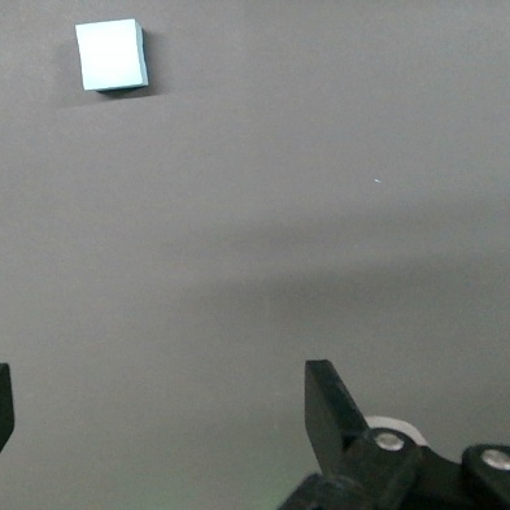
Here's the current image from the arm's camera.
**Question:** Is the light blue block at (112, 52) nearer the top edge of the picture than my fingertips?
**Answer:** Yes

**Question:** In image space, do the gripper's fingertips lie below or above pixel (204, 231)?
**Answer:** Below

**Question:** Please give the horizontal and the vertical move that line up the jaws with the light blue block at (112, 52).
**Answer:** Left 6.8 centimeters, up 18.0 centimeters

